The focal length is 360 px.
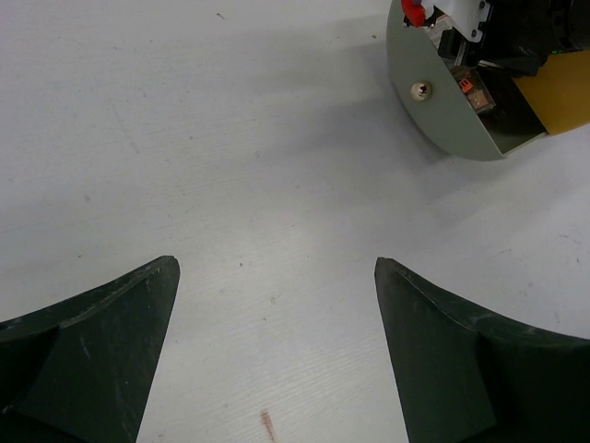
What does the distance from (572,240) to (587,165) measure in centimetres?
14.1

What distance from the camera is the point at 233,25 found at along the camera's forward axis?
0.420m

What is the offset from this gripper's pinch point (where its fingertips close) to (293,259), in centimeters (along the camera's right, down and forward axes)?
(1.1, 1.8, 21.3)

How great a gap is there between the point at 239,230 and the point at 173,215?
63 millimetres

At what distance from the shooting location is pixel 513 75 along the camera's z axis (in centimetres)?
33.5

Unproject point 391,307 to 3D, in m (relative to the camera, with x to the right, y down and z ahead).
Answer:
(0.036, 0.029, 0.127)

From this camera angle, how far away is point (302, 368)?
1.099ft

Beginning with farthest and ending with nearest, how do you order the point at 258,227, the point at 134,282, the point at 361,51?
the point at 361,51 > the point at 258,227 > the point at 134,282

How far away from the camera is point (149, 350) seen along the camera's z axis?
0.123m

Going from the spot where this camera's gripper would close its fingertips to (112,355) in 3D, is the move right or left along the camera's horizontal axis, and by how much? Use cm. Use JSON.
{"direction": "left", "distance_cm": 4.2}

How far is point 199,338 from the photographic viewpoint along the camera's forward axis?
31.6cm

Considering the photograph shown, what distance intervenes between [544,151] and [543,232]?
0.129m

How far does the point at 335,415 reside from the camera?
13.07 inches

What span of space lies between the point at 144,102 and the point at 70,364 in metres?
0.334

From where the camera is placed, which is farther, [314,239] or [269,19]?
[269,19]

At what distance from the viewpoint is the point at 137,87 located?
1.191 ft

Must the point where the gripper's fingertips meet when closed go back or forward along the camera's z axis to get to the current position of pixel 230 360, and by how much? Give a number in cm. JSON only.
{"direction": "forward", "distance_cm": 16.9}

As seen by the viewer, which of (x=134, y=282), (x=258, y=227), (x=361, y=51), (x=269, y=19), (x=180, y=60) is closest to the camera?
(x=134, y=282)

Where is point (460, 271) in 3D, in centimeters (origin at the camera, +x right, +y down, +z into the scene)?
(20.1, 5.4, 41.9)

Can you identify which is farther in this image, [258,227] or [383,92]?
[383,92]

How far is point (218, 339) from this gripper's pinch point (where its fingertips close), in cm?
19.9

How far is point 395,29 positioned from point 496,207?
254 millimetres

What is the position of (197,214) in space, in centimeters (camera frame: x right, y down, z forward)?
(-8.6, -1.0, 34.6)

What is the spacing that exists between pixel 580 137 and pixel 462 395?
66.1 centimetres

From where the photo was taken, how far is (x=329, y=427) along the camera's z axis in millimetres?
328

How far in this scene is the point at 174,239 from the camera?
33.2 centimetres

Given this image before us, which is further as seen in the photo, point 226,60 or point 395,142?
point 395,142
